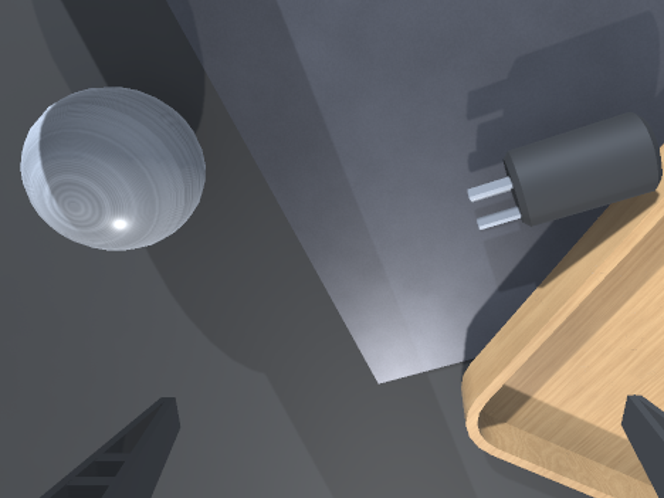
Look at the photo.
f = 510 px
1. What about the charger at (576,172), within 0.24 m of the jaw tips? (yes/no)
Yes
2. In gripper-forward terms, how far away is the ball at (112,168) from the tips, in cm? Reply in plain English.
Measured along the approach axis, the fingertips are short of the ball at (112,168) by 5 cm.
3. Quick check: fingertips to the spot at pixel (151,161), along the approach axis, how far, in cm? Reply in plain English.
The remaining forward travel before the fingers are even with the spot at pixel (151,161) is 6 cm.
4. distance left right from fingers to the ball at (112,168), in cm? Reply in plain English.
The lateral move that lines the hand up with the ball at (112,168) is 8 cm to the left.
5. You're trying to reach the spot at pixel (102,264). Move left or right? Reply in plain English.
To reach the spot at pixel (102,264), the hand has to go left.
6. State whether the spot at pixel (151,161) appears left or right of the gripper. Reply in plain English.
Measured against the claw, the spot at pixel (151,161) lies left.
